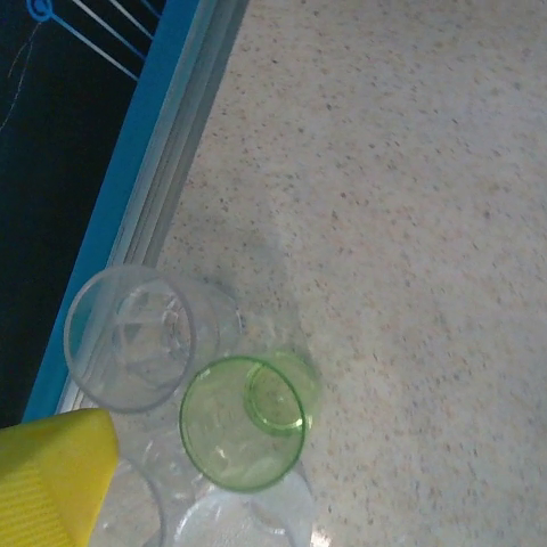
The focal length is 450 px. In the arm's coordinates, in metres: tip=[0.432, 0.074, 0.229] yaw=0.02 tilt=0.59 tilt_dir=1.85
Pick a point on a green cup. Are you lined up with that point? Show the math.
Green cup: at (243, 423)
Spot straight below the gripper: (390, 352)
Gap right in the image ≈ -0.105 m
Gap up in the image ≈ -0.052 m
Image right, in the arm's axes = (cos(yaw), sin(yaw)) = (cos(0.02), sin(0.02)) = (1.000, 0.020)
Image up, in the arm's axes = (-sin(yaw), cos(yaw)) = (-0.020, 1.000)
Move = gap right × image right + gap up × image up = -0.105 × (1.000, 0.020) + (-0.052) × (-0.020, 1.000) = (-0.104, -0.054) m
New position = tip + move = (0.432, 0.074) + (-0.104, -0.054) = (0.328, 0.020) m
Length of the move = √((-0.104)² + (-0.054)²) = 0.117 m
Lined up (within 0.02 m)? 0.117 ≥ 0.02, so no
